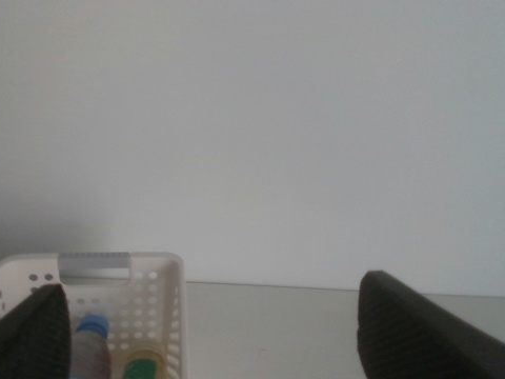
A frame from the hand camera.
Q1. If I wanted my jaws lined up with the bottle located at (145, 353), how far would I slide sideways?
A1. Left: 6.3cm.

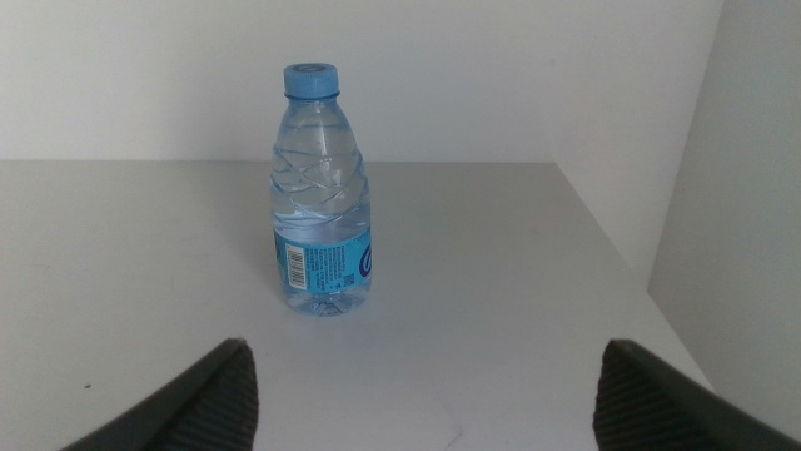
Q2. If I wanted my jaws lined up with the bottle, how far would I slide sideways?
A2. Left: 5.8cm.

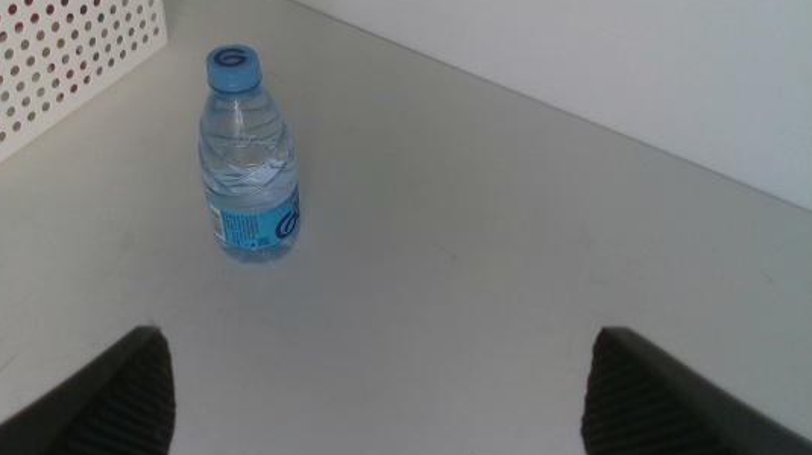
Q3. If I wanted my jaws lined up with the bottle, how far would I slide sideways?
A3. Left: 7.2cm.

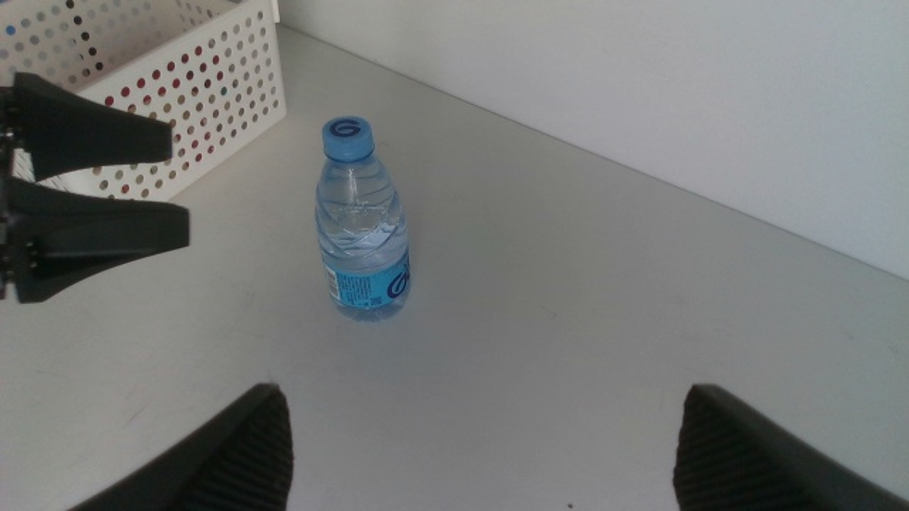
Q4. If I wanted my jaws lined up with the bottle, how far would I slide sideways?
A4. Left: 7.2cm.

